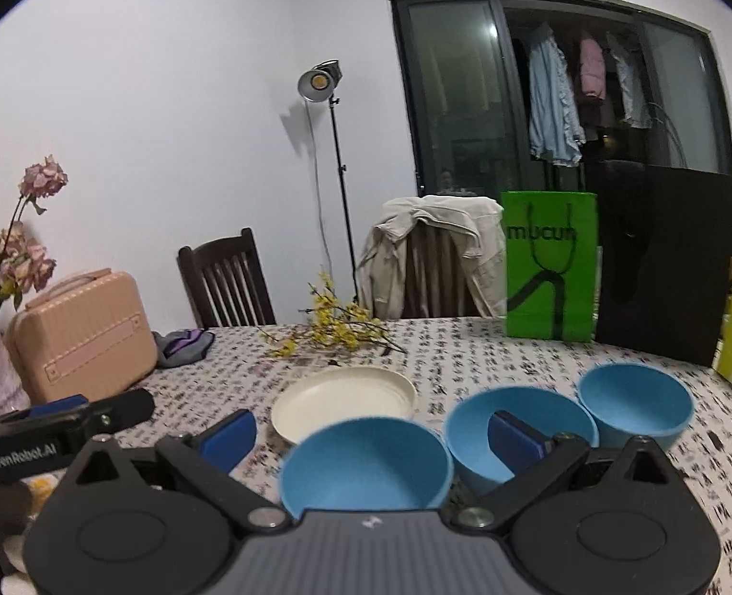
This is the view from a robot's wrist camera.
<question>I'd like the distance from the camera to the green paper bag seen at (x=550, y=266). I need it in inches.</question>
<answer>approx. 22.7 inches</answer>
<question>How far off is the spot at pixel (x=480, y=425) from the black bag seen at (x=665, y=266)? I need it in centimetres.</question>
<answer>approx. 43.5 centimetres</answer>
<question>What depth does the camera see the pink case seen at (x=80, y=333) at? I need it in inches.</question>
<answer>approx. 20.3 inches</answer>
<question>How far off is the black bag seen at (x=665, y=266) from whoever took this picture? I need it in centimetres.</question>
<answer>approx. 44.1 centimetres</answer>
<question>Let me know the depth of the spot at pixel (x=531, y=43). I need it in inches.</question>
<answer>approx. 80.9 inches</answer>
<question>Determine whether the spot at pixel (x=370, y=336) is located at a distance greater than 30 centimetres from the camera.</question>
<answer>yes</answer>
